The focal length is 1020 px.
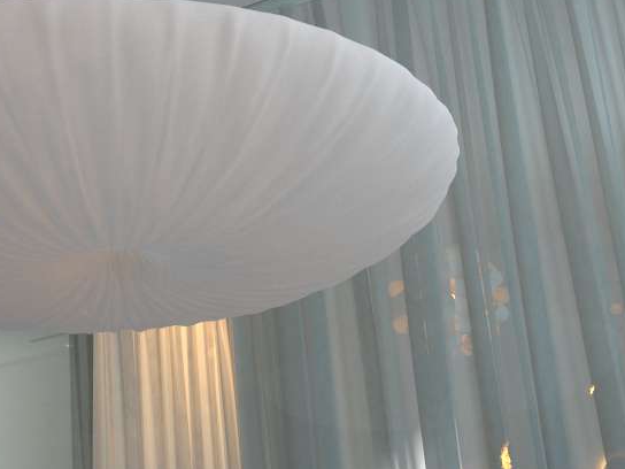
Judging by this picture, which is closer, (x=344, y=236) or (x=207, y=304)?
(x=344, y=236)

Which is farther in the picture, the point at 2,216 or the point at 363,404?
the point at 363,404

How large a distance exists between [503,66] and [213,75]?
5.82 ft

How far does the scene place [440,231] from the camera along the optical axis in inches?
122

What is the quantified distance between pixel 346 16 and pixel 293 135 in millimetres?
1844

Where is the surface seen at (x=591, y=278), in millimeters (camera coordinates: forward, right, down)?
(2857, 785, 125)

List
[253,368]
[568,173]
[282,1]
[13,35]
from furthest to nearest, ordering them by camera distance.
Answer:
[282,1], [253,368], [568,173], [13,35]

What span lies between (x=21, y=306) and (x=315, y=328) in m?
1.17

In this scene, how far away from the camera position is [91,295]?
2221 mm

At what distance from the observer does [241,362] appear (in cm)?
325

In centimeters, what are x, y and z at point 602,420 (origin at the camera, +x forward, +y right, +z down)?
(273, 79, 50)

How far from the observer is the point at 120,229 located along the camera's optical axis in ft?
6.00

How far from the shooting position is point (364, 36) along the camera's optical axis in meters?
3.39

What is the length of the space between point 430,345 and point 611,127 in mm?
820

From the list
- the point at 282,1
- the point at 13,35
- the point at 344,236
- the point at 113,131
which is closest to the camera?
the point at 13,35

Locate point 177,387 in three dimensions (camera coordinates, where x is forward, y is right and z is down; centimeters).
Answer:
(332, -44, 50)

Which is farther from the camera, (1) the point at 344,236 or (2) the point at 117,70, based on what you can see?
(1) the point at 344,236

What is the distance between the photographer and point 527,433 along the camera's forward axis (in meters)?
2.81

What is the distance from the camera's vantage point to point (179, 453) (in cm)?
325

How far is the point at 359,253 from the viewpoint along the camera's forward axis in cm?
220

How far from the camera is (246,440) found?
3161 millimetres

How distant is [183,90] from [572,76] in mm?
1795

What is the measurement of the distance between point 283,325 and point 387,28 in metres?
1.03
